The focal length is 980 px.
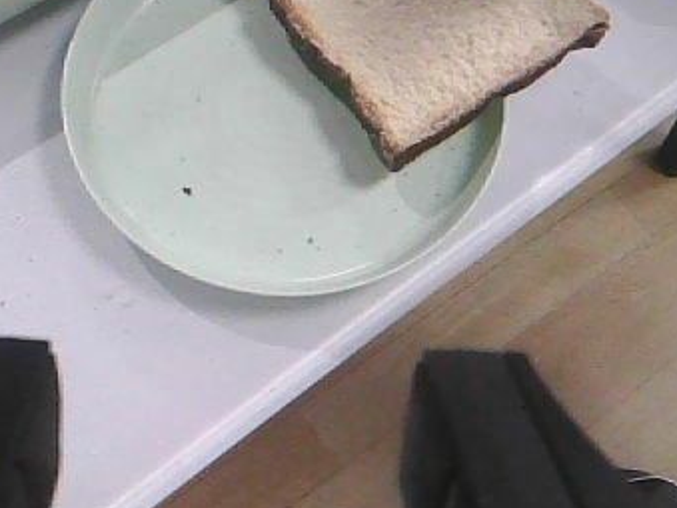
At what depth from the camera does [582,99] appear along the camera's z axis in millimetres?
446

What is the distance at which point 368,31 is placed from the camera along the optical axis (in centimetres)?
41.2

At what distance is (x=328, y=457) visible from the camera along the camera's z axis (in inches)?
46.58

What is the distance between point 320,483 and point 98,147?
0.833 m

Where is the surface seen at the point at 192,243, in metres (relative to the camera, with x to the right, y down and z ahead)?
(-0.059, -0.004, 0.395)

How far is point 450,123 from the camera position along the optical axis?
1.302 ft

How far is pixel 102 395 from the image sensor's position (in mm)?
376

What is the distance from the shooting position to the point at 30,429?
0.324ft

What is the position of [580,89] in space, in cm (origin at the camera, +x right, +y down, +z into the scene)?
(10.7, -7.4, 44.8)

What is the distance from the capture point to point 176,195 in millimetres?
402

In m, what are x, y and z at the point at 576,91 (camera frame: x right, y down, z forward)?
(0.105, -0.073, 0.448)

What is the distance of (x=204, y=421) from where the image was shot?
1.238 ft

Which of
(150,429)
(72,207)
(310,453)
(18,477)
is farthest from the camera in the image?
(310,453)

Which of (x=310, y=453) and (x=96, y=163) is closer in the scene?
(x=96, y=163)

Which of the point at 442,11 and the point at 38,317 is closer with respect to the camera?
the point at 38,317

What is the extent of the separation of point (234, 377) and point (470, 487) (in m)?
0.298

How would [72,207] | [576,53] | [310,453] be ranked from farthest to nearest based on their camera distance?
[310,453]
[576,53]
[72,207]

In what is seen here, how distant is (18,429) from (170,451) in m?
0.284

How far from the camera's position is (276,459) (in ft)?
3.857

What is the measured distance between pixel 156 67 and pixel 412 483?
1.108 feet

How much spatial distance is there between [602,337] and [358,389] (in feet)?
1.023

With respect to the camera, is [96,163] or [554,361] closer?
[96,163]

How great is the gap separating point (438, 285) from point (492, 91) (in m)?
0.082
